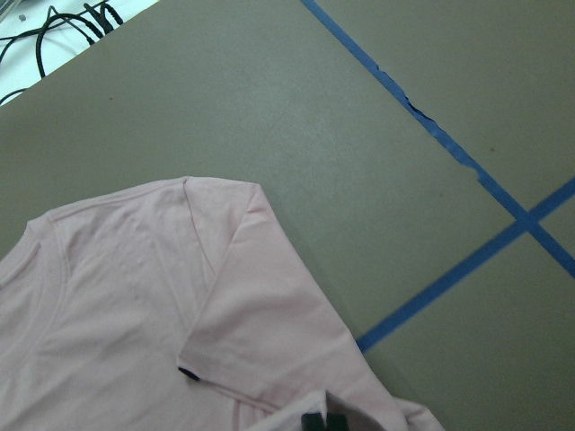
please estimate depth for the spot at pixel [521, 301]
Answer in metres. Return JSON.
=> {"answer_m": 0.284}
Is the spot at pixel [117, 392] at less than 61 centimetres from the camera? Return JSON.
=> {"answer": true}
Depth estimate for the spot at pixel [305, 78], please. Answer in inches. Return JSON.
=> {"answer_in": 15.0}
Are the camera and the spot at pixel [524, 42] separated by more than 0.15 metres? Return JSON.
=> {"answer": true}
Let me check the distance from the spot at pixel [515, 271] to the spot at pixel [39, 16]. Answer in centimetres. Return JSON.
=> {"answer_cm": 72.2}
